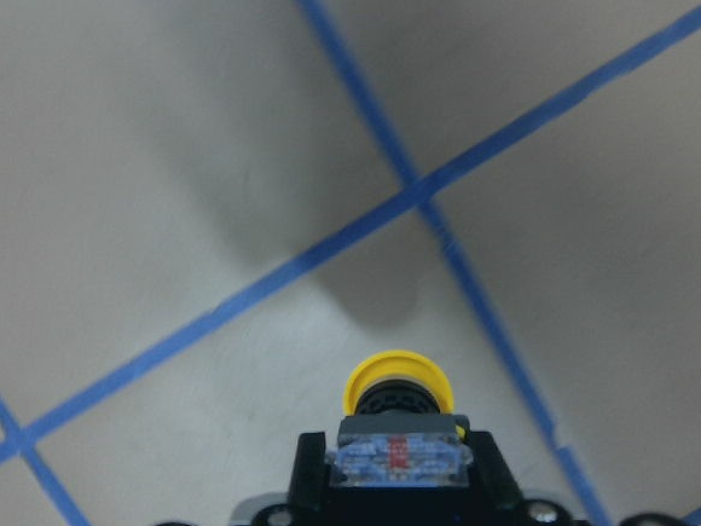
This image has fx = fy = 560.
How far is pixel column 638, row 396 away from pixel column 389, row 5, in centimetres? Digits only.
24.4
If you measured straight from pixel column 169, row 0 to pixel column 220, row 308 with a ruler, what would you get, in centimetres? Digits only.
15.2
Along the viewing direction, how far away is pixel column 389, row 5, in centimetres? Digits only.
27.4
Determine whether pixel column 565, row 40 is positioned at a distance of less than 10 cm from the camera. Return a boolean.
false
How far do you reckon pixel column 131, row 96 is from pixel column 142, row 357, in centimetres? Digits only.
13.2
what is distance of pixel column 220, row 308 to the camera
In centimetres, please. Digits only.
28.9
